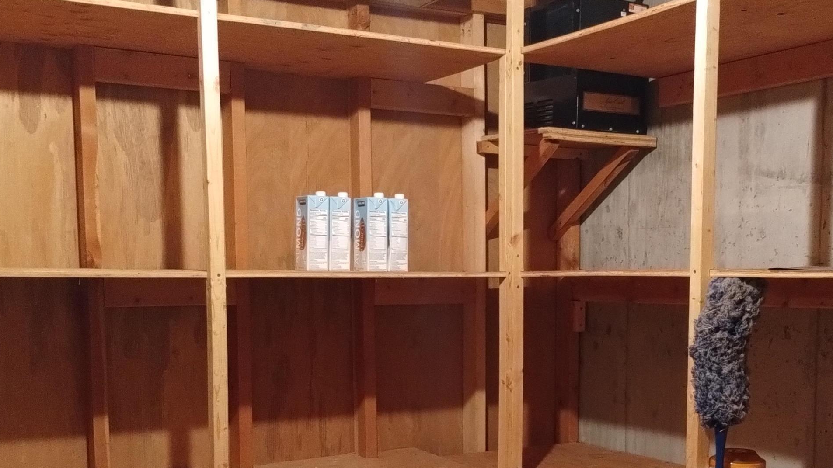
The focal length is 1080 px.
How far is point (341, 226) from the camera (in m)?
2.855
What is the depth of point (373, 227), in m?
2.913
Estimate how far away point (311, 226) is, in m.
2.825
